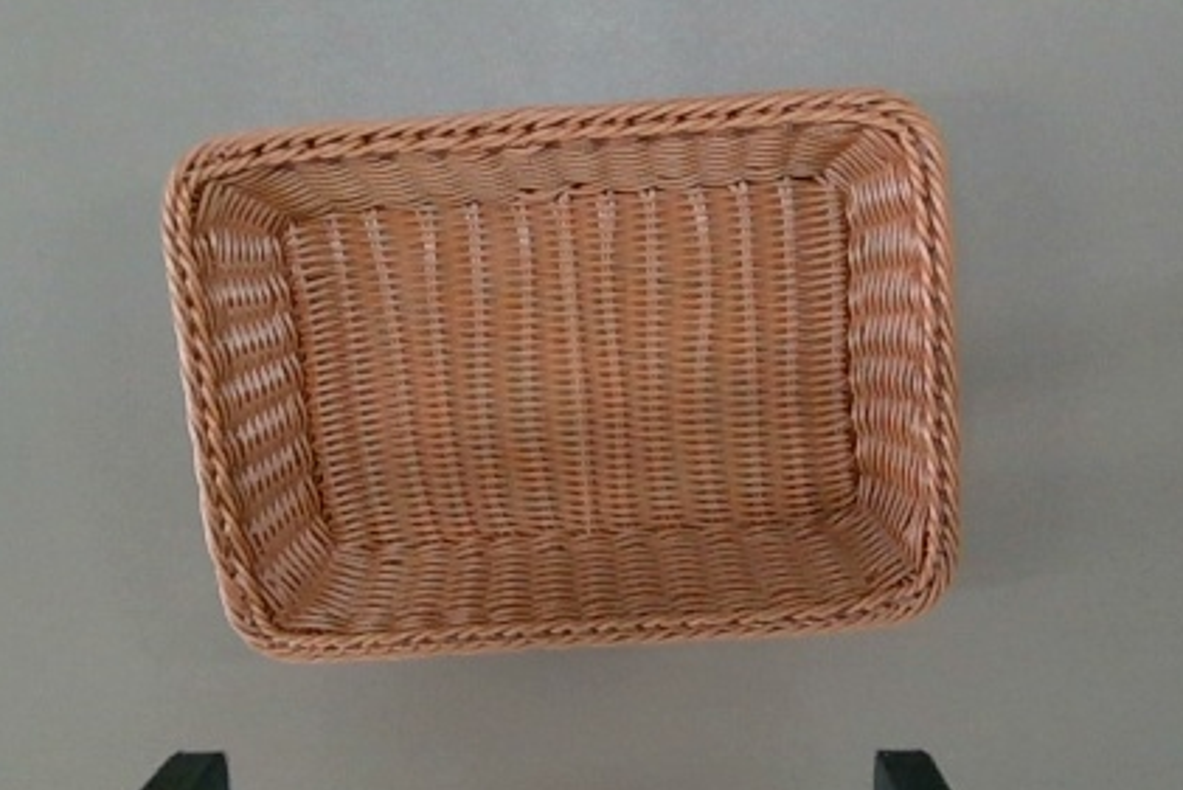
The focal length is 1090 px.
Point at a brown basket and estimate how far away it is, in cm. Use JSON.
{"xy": [549, 378], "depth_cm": 54.2}
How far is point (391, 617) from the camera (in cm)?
51.8
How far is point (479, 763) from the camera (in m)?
0.566
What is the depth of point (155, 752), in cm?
56.6
